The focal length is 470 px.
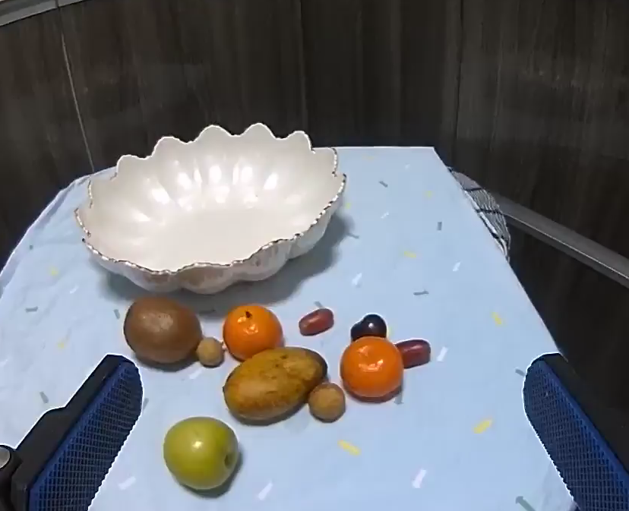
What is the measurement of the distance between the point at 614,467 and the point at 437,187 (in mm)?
511

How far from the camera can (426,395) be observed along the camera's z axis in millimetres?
321

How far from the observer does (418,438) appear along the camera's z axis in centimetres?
29.3

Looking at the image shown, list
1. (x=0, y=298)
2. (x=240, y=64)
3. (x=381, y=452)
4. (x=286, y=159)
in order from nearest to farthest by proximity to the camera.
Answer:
(x=381, y=452) → (x=0, y=298) → (x=286, y=159) → (x=240, y=64)

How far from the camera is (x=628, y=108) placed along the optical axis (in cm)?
40.4

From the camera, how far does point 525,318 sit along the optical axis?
1.195 ft

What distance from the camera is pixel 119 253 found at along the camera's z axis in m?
0.454

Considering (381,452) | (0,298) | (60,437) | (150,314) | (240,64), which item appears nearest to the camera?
(60,437)

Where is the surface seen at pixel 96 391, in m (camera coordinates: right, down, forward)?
(-0.047, 0.030, 0.090)

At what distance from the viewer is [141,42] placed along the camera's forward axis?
2.191ft

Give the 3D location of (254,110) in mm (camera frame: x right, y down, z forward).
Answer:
(-116, -277, 864)

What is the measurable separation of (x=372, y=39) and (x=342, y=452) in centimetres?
62.3

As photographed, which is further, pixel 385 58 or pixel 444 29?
pixel 385 58

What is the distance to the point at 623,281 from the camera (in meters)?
0.495

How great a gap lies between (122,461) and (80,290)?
0.705 feet

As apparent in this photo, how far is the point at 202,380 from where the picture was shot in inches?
13.80

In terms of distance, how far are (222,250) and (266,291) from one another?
8.0 cm

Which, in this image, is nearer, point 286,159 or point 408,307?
point 408,307

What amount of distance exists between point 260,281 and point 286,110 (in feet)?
1.826

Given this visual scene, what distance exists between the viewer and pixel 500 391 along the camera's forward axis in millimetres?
313

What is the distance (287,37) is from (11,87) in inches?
20.15

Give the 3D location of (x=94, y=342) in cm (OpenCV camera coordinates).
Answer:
(-19.8, 8.0, 38.5)

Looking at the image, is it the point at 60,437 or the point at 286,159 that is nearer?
the point at 60,437
